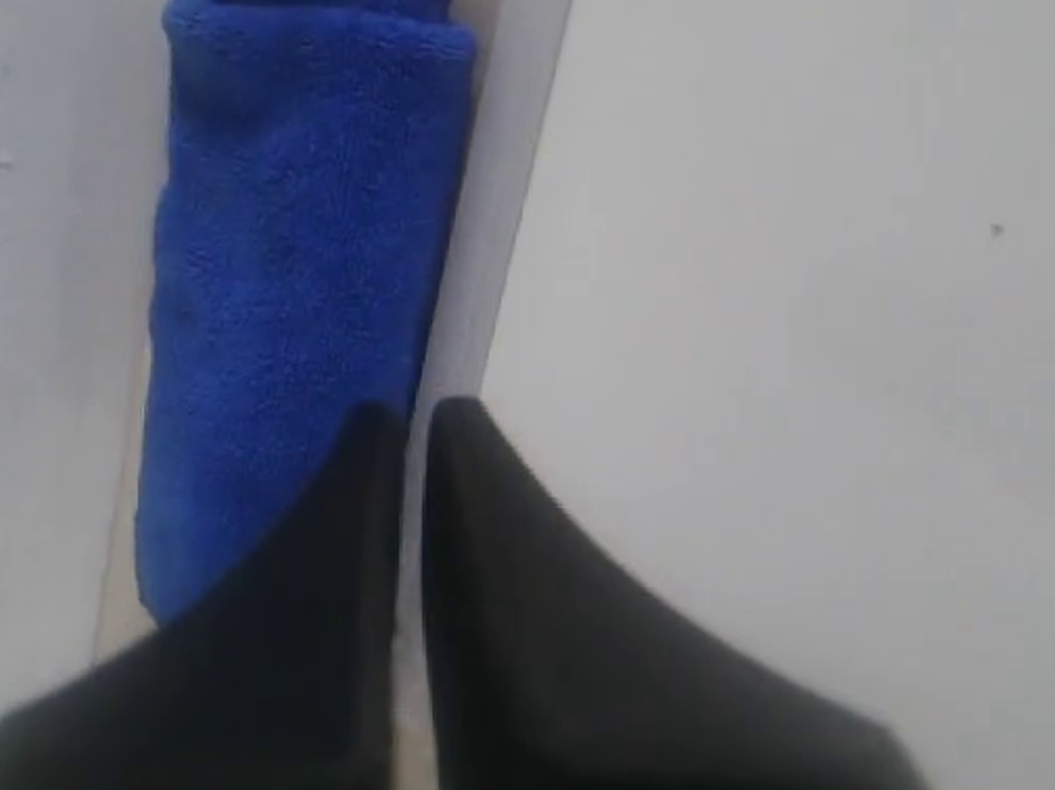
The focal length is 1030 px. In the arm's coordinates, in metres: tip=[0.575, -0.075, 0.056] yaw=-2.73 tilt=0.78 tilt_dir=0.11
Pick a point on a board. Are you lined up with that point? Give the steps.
Board: at (799, 214)
Going straight down, the gripper lands at: (747, 385)
Gap right in the picture ≈ 0.007 m
Gap up in the picture ≈ 0.029 m
Picture right, in the arm's axes = (cos(yaw), sin(yaw)) = (cos(-2.73), sin(-2.73)) = (-0.916, -0.400)
Picture up, in the arm's axes = (-sin(yaw), cos(yaw)) = (0.400, -0.916)
Move = gap right * picture right + gap up * picture up = 0.007 * (-0.916, -0.400) + 0.029 * (0.400, -0.916) = (0.005, -0.029) m
Target = tip + move = (0.575, -0.075) + (0.005, -0.029) = (0.580, -0.104) m
Length of the move = sqrt(0.005^2 + (-0.029)^2) = 0.029 m
Lined up (within 0.02 m)? 0.029 >= 0.02, so no
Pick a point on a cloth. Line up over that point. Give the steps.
Cloth: at (301, 214)
Going straight down, the gripper lands at: (747, 385)
Gap right in the picture ≈ -0.081 m
Gap up in the picture ≈ 0.025 m
Picture right, in the arm's axes = (cos(yaw), sin(yaw)) = (cos(-2.73), sin(-2.73)) = (-0.916, -0.400)
Picture up, in the arm's axes = (-sin(yaw), cos(yaw)) = (0.400, -0.916)
Move = gap right * picture right + gap up * picture up = -0.081 * (-0.916, -0.400) + 0.025 * (0.400, -0.916) = (0.084, 0.010) m
Target = tip + move = (0.575, -0.075) + (0.084, 0.010) = (0.659, -0.065) m
Length of the move = sqrt(0.084^2 + 0.010^2) = 0.085 m
Lined up before moving (within 0.02 m)? 0.085 >= 0.02, so no
